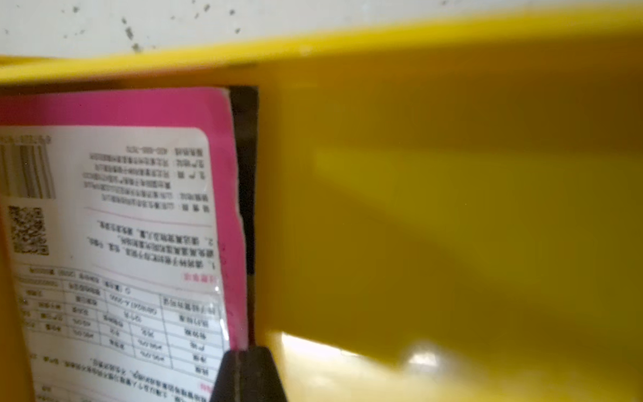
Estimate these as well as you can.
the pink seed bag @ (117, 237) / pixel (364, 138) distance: 2.9 inches
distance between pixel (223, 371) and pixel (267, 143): 2.1 inches
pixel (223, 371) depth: 3.3 inches
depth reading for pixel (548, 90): 3.2 inches
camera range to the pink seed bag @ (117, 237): 3.8 inches
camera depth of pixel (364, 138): 3.6 inches
